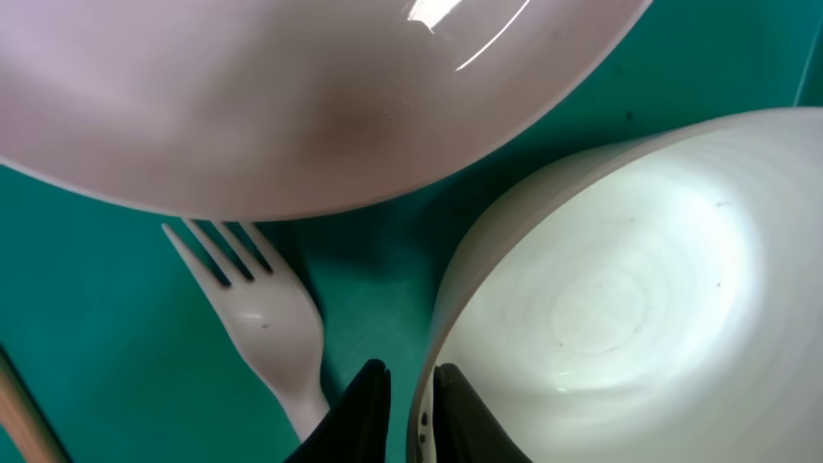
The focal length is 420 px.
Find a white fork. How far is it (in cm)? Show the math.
Pixel: (264, 306)
Edges: (229, 335), (304, 289)
Size in the image = √((304 - 229)² + (335 - 289)²) = 88 px
True size ≈ 2.5 cm
Depth = focal length · true size / size in the image = 420 · 2.5 / 88 = 11.9 cm
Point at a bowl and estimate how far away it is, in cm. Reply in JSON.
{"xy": [626, 323], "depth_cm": 12.5}
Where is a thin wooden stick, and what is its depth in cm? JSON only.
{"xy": [21, 419], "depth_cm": 12.2}
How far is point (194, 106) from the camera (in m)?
0.10
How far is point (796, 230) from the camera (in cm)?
10.4
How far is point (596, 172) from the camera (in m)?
0.10
